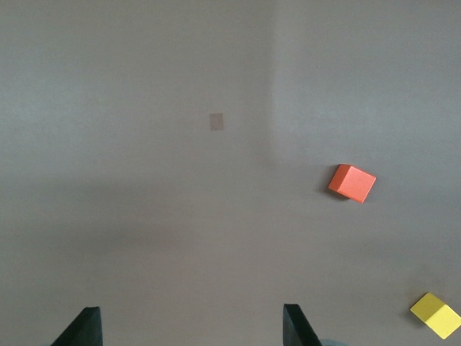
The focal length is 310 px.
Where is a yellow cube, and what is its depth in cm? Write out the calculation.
Location: (430, 309)
Edges: (428, 326), (446, 304)
Size in pixels = √((446 - 428)² + (326 - 304)²) = 28 px
Actual size ≈ 5.0 cm
Depth = focal length · actual size / size in pixels = 310 · 5.0 / 28 = 55.4 cm
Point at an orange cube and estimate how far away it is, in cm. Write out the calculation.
Location: (351, 182)
Edges: (335, 174), (369, 190)
Size in pixels = √((369 - 335)² + (190 - 174)²) = 38 px
Actual size ≈ 6.2 cm
Depth = focal length · actual size / size in pixels = 310 · 6.2 / 38 = 50.6 cm
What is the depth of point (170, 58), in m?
0.54
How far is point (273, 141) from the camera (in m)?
0.55
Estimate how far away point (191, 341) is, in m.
0.61
